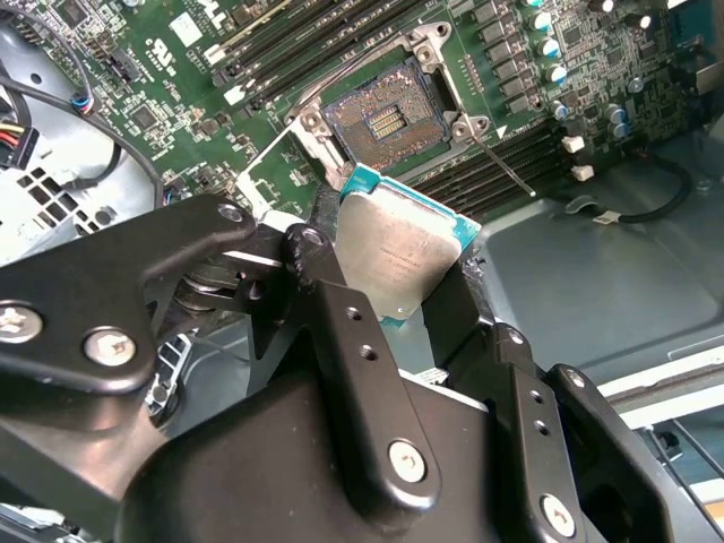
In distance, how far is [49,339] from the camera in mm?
58

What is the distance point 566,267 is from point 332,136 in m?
0.150

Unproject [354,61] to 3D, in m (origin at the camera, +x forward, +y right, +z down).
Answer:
(0.235, -0.003, -0.109)

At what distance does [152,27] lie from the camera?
0.232m

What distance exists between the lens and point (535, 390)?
9.4 cm

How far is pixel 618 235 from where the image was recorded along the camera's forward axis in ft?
0.770

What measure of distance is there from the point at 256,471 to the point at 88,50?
26.6 cm

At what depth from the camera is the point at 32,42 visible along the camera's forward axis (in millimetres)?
248

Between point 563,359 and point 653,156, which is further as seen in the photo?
point 653,156

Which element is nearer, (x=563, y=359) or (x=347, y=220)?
(x=347, y=220)

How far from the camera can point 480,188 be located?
28.0cm

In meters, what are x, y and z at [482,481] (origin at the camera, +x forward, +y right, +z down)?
(0.074, 0.020, 0.035)

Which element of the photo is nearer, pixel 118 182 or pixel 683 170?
pixel 683 170

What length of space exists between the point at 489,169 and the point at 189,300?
8.54 inches

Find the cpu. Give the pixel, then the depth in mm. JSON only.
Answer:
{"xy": [402, 255], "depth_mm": 144}

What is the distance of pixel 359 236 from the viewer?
14.1cm

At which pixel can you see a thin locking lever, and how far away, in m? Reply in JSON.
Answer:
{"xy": [510, 173], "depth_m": 0.274}

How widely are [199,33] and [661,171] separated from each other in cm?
26.2

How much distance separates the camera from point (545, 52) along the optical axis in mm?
230
